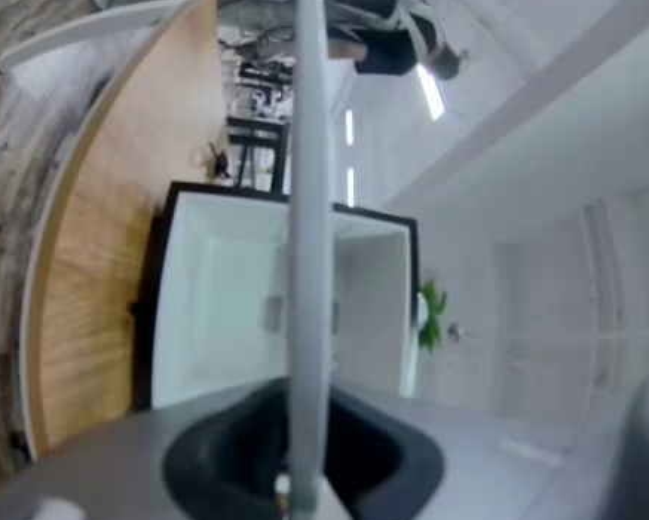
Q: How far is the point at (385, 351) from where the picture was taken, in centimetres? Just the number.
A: 40.1
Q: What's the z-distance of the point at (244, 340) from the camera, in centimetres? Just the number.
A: 46.4
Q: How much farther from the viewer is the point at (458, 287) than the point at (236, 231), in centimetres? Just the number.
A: 237.9
